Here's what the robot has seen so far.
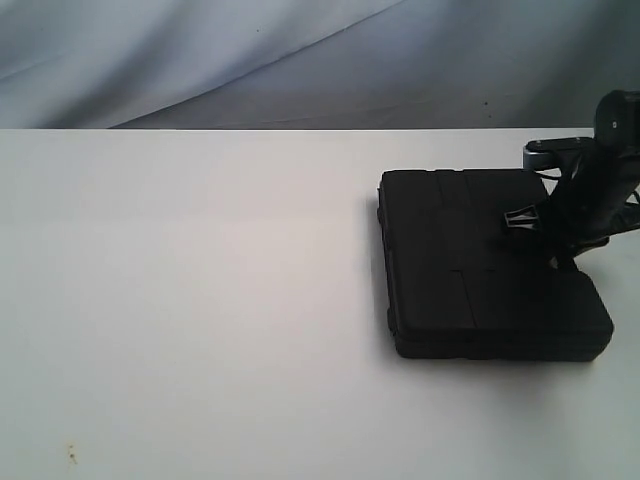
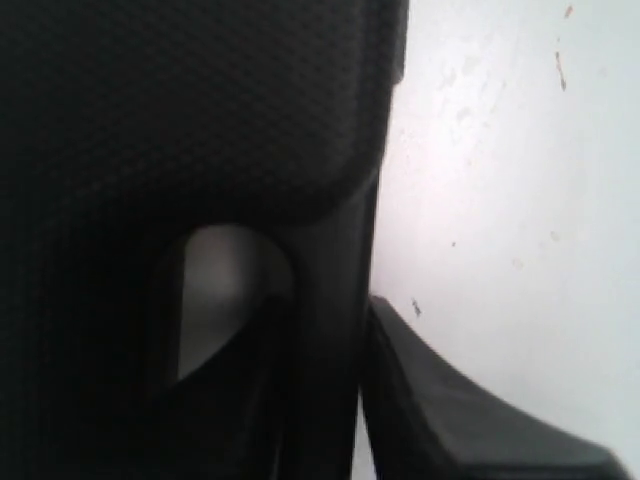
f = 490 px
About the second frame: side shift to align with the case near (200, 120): 1.8 centimetres to the left
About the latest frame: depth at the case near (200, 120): 6.7 centimetres
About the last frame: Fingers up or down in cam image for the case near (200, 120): up
